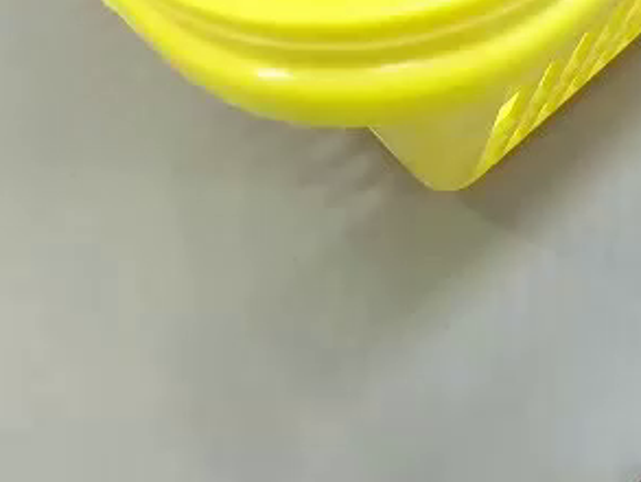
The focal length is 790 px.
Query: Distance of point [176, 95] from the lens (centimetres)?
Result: 28
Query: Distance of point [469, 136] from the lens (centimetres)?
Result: 20
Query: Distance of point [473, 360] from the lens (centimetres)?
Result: 24
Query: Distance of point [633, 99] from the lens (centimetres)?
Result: 25
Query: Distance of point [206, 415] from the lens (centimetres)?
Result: 25
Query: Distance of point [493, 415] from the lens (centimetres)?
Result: 24
